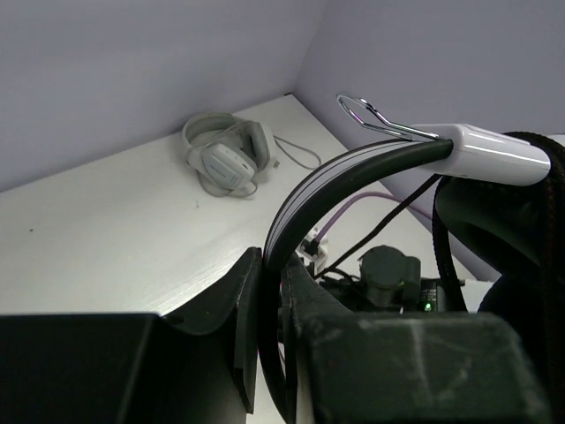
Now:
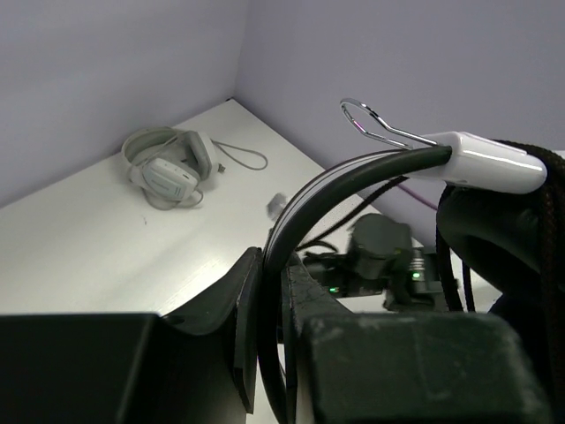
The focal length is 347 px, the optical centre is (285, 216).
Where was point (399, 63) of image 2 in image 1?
[481, 80]
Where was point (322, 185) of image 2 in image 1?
moved
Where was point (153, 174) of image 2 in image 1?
[212, 159]
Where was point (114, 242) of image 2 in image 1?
[165, 222]
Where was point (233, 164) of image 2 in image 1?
[287, 160]
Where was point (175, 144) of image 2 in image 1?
[233, 132]
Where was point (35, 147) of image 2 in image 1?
[105, 116]
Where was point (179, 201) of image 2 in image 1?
[232, 190]
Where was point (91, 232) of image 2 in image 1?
[144, 209]
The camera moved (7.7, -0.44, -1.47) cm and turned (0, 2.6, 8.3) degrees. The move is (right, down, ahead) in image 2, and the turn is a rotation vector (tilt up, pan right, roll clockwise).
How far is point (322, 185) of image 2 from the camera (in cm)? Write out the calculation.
Match in image 1: it moved, so can't triangulate
Depth by eye ≈ 12.0 cm
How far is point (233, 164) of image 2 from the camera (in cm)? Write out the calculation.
Match in image 1: (287, 160)
Lens distortion: small
With the camera's turn undone = (287, 160) rotated by (0, -2.6, -8.3) degrees = (263, 161)
Shift in x = 263 - 233 = 30 px
Pixels from centre = 263 - 285 = -22 px
Depth = (focal length · move right - pixels from centre · move ahead) / shift = (347 · 7.7 - (-22) · (-1.47)) / 30 = (2671.9 - 32.34) / 30 = 2639.56 / 30 = 88.0 cm
